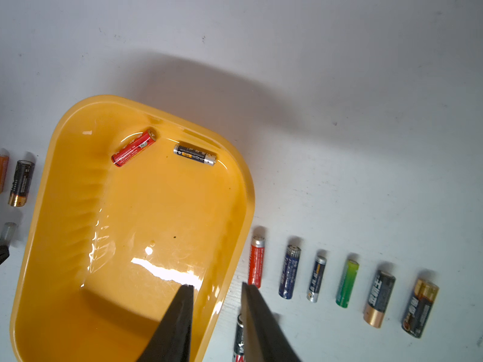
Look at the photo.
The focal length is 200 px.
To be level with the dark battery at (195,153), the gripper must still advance 4.9 in.
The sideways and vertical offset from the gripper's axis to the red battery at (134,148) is 3.2 in left and 1.0 in up.
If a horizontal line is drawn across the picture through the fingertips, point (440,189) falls above it.
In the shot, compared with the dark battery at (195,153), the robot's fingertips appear lower.
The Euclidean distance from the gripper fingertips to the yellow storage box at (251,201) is 2.6 in.
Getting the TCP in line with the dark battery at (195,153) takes 0.8 in left and 0.8 in up.
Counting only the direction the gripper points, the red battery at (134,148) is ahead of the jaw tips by 5.1 in.
